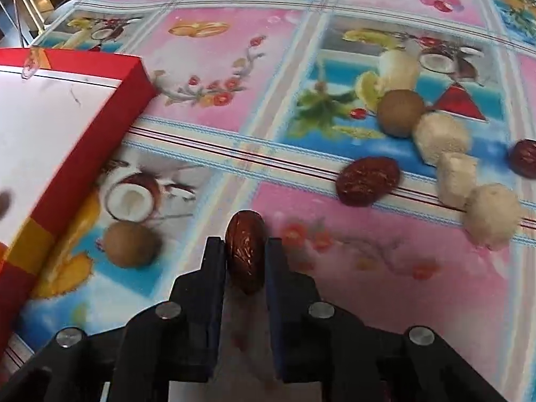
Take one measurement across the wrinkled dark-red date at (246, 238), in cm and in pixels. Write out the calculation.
Physical size: about 3.1 cm
Edge pixels: (241, 289), (249, 210)
Apparent size = sqrt((249 - 241)^2 + (289 - 210)^2) = 79 px
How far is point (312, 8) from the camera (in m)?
0.234
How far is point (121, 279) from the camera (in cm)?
13.4
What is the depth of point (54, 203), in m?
0.142
